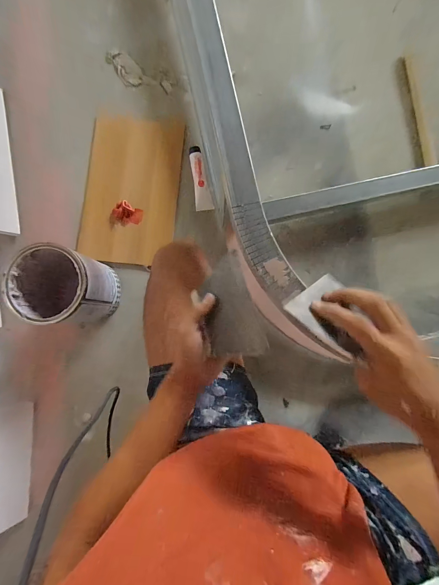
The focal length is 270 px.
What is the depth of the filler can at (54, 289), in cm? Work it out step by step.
Edges: (2, 287), (120, 287)
Real size ≈ 27.2 cm
Size in the image = 120 - 2 = 118 px
Distance from the camera = focal length * real size / size in the image = 270 * 27.2 / 118 = 62.2 cm
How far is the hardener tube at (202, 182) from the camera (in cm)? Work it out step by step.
Edges: (195, 145), (205, 211)
Real size ≈ 18.3 cm
Size in the image = sqrt((205 - 195)^2 + (211 - 145)^2) = 67 px
Distance from the camera = focal length * real size / size in the image = 270 * 18.3 / 67 = 73.7 cm
